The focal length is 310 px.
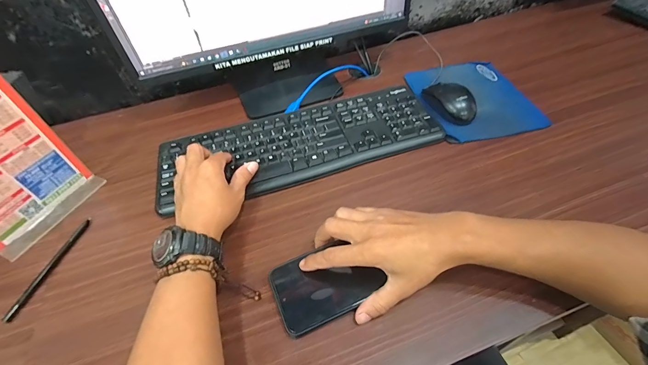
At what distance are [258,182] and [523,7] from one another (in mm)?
847

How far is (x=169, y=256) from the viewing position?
0.308 metres

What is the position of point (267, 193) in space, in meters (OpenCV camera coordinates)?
(-0.080, 0.015, 0.439)

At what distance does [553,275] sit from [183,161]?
43.7 centimetres

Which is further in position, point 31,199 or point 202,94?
point 202,94

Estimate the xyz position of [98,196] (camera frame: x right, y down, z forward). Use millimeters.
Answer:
(-337, 21, 463)

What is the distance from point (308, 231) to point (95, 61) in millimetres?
522

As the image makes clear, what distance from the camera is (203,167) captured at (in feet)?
1.224

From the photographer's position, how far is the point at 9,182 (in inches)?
15.76

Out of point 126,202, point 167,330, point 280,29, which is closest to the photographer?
point 167,330

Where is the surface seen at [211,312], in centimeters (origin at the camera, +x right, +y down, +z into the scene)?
(-11.0, 12.7, 30.2)

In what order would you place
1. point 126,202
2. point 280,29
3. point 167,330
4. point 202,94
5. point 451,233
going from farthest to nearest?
point 202,94 → point 280,29 → point 126,202 → point 451,233 → point 167,330

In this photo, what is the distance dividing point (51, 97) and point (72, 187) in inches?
9.67

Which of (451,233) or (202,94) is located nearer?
(451,233)

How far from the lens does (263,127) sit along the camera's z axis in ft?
1.678

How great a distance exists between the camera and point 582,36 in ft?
2.469

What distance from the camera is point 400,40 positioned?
62.7cm

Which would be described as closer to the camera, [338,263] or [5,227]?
[338,263]

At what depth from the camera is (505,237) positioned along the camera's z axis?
0.975ft

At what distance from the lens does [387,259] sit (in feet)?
0.993

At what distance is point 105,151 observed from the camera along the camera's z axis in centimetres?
52.7

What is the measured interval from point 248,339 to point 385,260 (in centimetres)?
16.5

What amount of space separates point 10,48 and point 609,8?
122.5 cm
